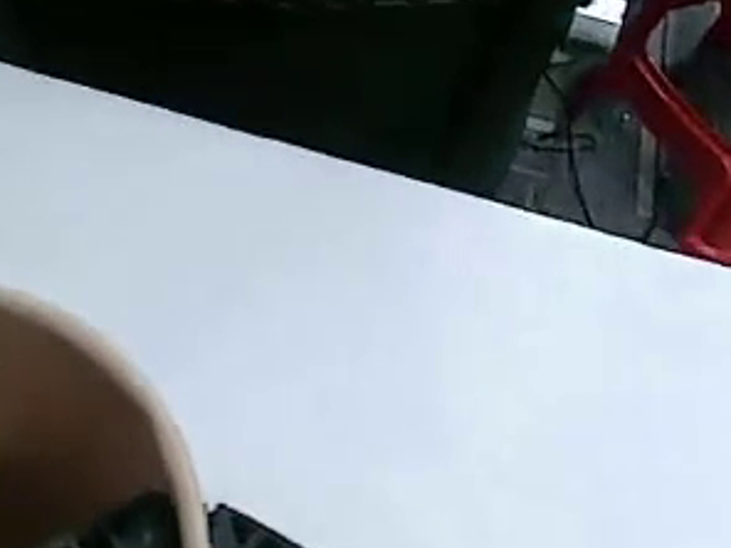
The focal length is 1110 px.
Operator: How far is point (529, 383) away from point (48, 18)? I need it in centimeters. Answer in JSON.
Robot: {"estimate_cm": 43.6}
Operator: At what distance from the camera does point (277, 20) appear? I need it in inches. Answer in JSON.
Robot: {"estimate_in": 26.9}
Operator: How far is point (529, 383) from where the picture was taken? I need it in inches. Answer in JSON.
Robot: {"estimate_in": 16.0}
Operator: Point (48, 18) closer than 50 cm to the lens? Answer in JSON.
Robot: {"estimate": false}
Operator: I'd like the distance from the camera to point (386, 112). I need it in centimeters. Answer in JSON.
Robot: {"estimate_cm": 73.5}
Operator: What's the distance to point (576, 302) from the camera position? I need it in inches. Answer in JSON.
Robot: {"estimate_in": 16.9}
